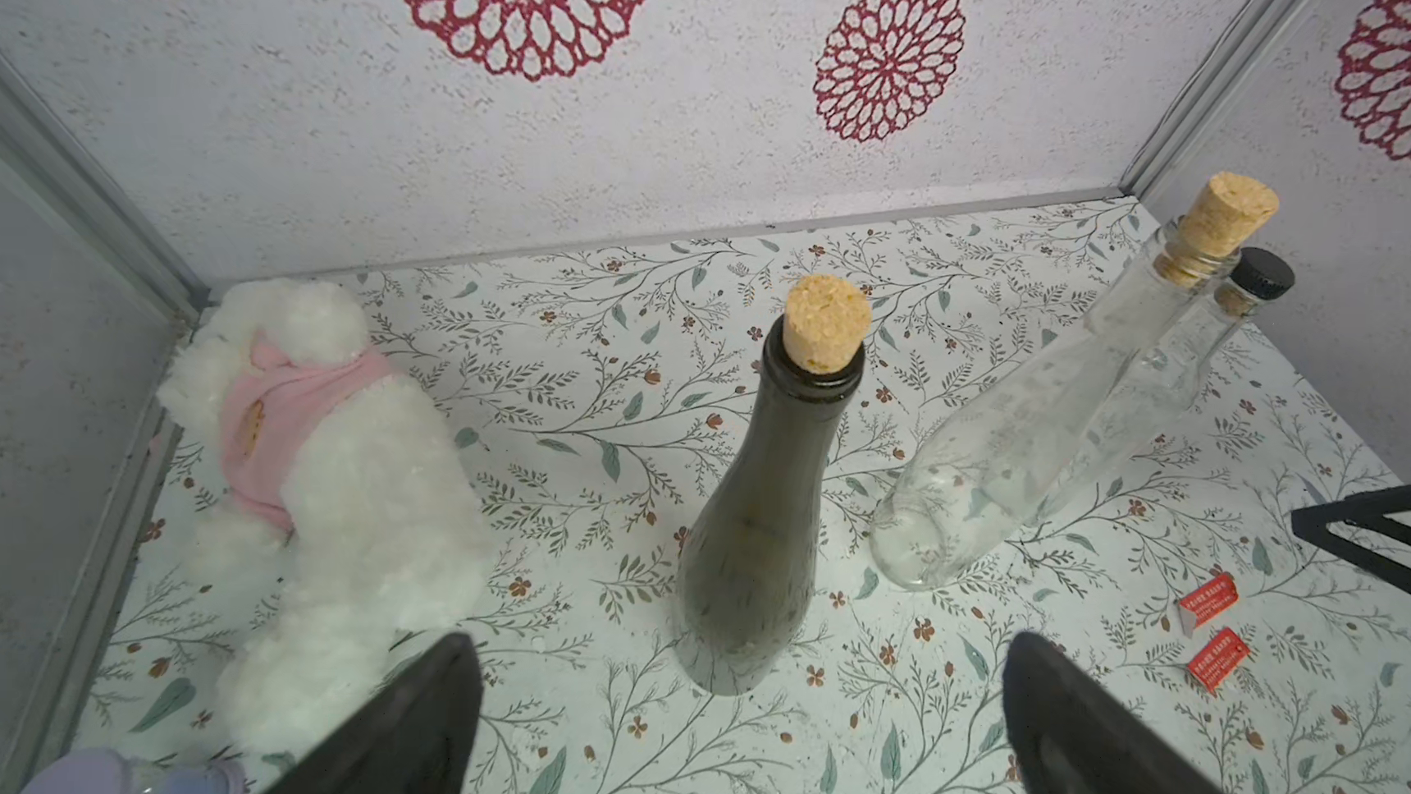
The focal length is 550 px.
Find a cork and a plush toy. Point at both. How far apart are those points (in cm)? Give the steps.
Cork: at (828, 309), depth: about 13.9 cm
Plush toy: at (331, 440), depth: about 35.4 cm
Offset in the image plane: about 29.5 cm
Depth offset = 35.4 - 13.9 = 21.5 cm
Straight-line distance = sqrt(offset in the image plane^2 + depth offset^2) = sqrt(29.5^2 + 21.5^2) = 36.5 cm
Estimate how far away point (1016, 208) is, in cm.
74.3
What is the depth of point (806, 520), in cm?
20.9
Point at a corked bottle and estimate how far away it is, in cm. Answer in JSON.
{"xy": [976, 481], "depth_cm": 32.5}
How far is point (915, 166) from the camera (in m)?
0.70
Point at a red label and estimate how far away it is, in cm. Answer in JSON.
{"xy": [1227, 649], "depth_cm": 42.9}
